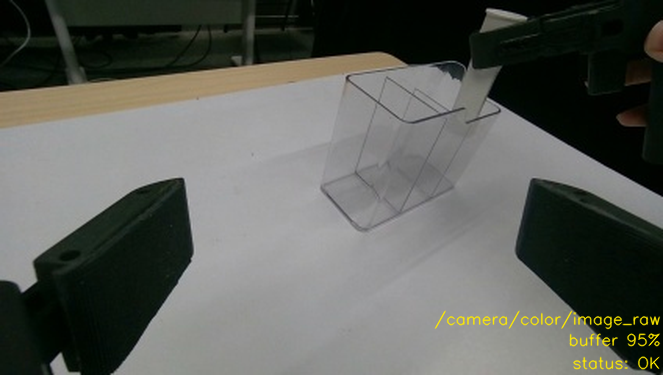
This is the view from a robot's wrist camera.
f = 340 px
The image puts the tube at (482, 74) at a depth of 24 centimeters.
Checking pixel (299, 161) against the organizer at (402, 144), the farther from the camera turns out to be pixel (299, 161).
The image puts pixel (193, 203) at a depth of 25 centimeters.
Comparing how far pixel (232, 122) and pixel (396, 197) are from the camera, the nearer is pixel (396, 197).
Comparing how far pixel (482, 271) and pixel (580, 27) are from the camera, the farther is pixel (482, 271).
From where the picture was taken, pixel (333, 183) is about 27 centimeters away.
